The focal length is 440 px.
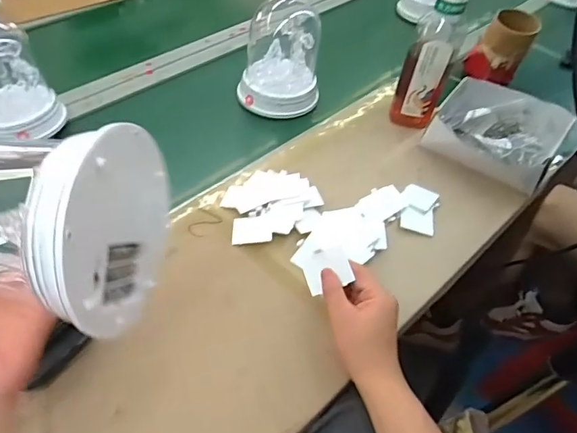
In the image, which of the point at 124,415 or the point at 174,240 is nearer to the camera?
the point at 124,415

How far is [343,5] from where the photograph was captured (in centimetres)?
159.2

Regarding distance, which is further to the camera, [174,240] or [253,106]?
[253,106]

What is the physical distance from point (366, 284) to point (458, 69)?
683mm

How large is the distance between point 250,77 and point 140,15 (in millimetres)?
773

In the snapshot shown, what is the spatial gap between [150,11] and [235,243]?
111.1 cm

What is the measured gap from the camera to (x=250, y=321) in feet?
1.783

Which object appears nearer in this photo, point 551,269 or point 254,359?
point 254,359

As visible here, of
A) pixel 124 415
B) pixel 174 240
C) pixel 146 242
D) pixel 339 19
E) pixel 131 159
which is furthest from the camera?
pixel 339 19

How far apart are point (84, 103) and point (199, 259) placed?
0.435 meters

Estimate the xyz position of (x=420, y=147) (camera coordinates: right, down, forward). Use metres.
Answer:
(0.221, -0.117, 0.810)

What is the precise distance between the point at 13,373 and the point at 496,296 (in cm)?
126.8

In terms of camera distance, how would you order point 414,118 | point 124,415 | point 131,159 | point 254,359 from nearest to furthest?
point 131,159, point 124,415, point 254,359, point 414,118

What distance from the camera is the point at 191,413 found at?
460mm

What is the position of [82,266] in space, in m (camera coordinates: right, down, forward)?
(-0.132, 0.032, 0.268)

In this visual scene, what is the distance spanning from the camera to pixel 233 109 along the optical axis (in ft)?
2.922

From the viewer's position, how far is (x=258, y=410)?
0.474 metres

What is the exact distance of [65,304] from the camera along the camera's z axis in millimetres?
258

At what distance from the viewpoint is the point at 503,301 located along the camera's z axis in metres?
1.298

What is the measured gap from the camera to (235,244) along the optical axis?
2.030 ft

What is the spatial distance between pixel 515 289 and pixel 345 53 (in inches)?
38.15

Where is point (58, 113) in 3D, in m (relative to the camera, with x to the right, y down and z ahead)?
(-0.403, -0.180, 0.734)

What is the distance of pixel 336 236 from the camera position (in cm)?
62.5
